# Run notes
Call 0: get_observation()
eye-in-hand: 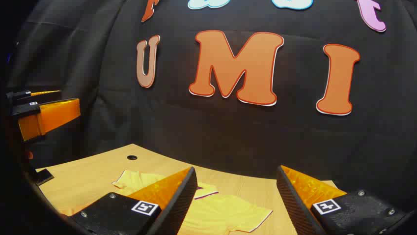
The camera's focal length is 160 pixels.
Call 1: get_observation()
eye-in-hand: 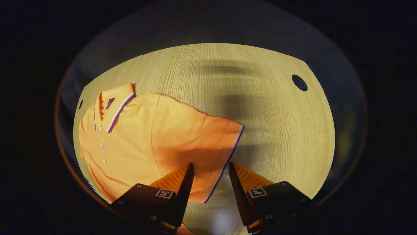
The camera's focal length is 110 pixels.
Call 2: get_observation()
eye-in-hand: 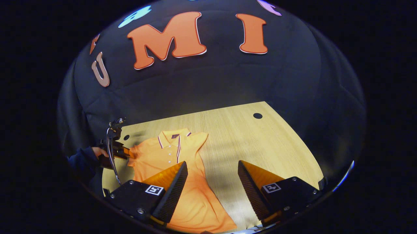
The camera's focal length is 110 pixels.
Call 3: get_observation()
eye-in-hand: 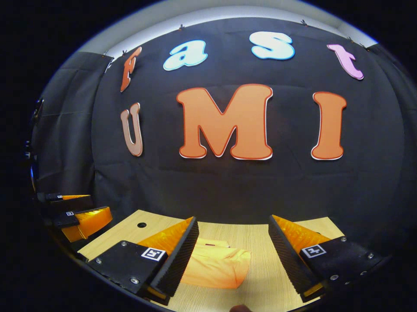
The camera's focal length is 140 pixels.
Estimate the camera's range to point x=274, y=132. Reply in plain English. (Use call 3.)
Close to 43.6 centimetres.
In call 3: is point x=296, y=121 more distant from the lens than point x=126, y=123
No
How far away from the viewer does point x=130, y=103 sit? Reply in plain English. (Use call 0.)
I'd estimate 83.0 centimetres.
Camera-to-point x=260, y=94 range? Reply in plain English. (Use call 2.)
Somewhere near 59.1 centimetres.
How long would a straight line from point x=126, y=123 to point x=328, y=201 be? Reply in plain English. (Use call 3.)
I'd say 108.6 centimetres.
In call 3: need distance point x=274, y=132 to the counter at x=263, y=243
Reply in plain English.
49.0 centimetres or so.
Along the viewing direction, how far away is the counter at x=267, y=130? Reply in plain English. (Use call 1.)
The counter at x=267, y=130 sits about 14.5 centimetres away.
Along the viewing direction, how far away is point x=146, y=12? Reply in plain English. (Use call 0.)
The camera is 67.4 centimetres from point x=146, y=12.
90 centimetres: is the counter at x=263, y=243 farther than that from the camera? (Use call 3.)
No
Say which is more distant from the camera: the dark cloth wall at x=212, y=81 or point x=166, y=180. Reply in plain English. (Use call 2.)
The dark cloth wall at x=212, y=81 is deeper.
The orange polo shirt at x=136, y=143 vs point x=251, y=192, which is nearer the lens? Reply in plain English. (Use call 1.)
That would be point x=251, y=192.
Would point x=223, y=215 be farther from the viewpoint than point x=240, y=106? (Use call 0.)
No
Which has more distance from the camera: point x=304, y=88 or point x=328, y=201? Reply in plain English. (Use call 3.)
Point x=328, y=201 is the more distant one.
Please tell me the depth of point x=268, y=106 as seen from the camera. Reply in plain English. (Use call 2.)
The depth is 61.3 centimetres.
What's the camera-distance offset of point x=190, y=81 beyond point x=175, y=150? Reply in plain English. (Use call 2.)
Looks like 6.5 centimetres.
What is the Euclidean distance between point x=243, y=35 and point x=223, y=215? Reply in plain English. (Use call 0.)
70.7 centimetres
